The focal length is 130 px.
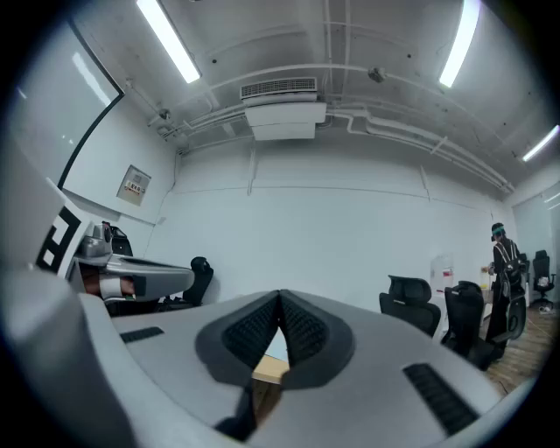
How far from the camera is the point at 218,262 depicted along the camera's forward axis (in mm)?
1530

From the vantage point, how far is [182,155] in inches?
86.20

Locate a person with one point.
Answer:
(504, 280)

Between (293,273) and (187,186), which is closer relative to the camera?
(293,273)

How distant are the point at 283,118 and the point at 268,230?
1.444 metres

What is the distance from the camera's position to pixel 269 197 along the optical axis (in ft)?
5.585

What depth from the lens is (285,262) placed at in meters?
1.428

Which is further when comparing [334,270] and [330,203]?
[330,203]

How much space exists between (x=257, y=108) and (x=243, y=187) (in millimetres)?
1054

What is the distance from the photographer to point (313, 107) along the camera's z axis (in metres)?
1.245

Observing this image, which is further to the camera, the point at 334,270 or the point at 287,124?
the point at 287,124

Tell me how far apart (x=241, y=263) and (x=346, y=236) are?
1.261m

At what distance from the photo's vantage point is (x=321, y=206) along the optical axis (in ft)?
5.151

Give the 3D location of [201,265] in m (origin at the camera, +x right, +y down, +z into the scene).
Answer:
(-0.955, 0.502, 1.392)

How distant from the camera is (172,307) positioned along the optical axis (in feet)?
3.281

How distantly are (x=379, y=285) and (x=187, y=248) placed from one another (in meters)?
2.505

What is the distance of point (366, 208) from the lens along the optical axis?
1.482m

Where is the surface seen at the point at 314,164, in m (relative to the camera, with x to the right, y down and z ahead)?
(0.465, -0.852, 1.773)
